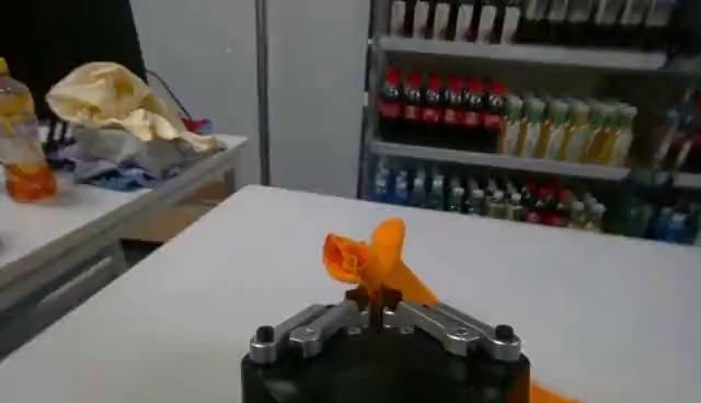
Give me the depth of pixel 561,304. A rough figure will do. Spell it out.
Forty-four centimetres
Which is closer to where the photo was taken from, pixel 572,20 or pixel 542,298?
Pixel 542,298
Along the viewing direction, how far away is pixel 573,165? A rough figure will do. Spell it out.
One hundred twenty-four centimetres
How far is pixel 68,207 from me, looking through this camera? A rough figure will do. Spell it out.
Fifty-nine centimetres
